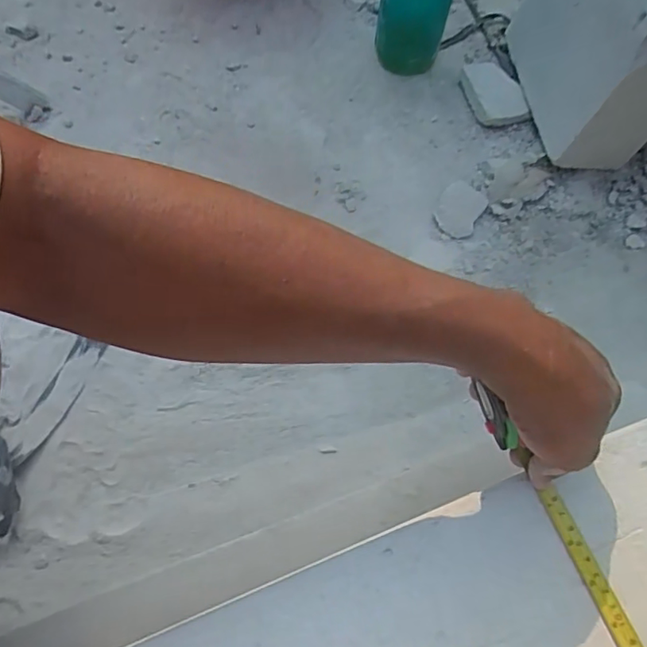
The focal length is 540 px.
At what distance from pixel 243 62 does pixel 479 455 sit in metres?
0.652

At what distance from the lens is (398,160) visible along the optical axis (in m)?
0.741

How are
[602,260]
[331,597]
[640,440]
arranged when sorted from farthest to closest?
[602,260]
[640,440]
[331,597]

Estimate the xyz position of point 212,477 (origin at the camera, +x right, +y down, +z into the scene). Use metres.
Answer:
(-0.115, 0.159, 0.561)

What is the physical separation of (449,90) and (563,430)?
2.165 feet

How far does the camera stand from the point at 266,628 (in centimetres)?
33.2

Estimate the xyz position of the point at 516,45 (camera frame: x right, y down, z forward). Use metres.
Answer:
(0.293, -0.422, 0.824)

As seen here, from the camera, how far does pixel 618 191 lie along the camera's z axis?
2.382 ft

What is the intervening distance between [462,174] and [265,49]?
34.8 cm

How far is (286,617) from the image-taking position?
1.097ft

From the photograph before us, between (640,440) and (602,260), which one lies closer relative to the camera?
(640,440)

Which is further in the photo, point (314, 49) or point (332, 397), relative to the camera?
point (314, 49)

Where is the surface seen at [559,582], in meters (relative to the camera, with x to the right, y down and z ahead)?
(0.151, 0.166, 0.347)

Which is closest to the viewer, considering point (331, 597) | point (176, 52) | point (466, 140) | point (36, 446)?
point (331, 597)

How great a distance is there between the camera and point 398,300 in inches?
9.94

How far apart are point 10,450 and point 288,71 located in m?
0.607

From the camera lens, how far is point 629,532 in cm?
36.0

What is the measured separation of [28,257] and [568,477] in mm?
353

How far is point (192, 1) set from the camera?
0.880m

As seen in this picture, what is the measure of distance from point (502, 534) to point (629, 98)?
1.740ft

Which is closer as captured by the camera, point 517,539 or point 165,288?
point 165,288

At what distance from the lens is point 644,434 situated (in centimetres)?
38.7

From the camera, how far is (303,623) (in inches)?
13.13
